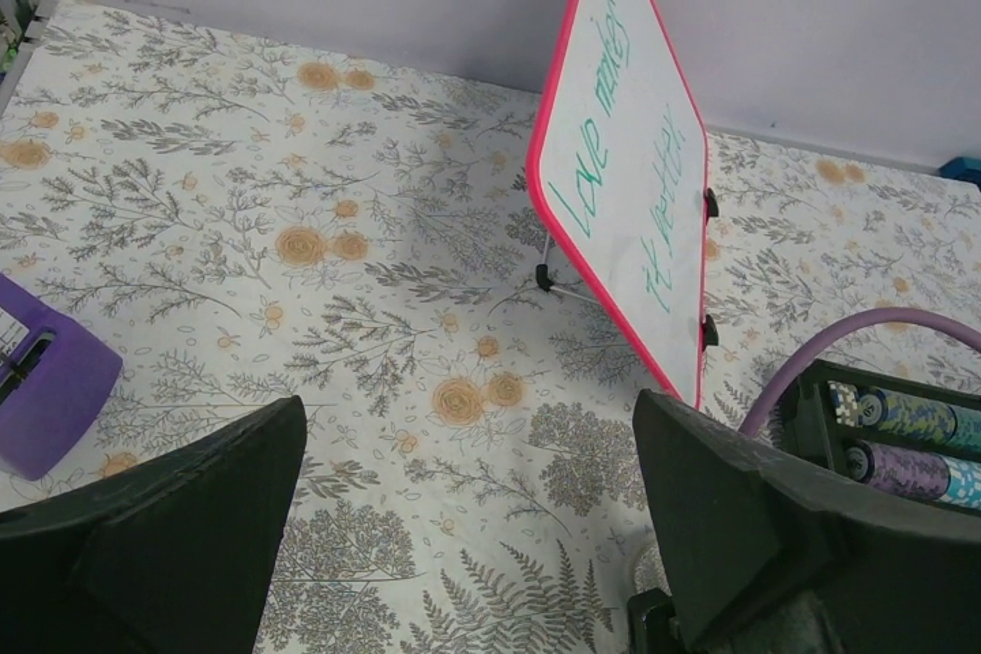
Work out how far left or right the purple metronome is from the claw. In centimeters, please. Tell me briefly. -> Approximately 25.5 cm left.
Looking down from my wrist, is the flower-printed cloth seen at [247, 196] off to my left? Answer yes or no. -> Yes
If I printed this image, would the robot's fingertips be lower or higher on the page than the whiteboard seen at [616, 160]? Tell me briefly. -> The robot's fingertips are lower in the image.
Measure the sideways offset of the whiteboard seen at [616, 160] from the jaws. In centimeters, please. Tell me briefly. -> About 9.7 cm right.
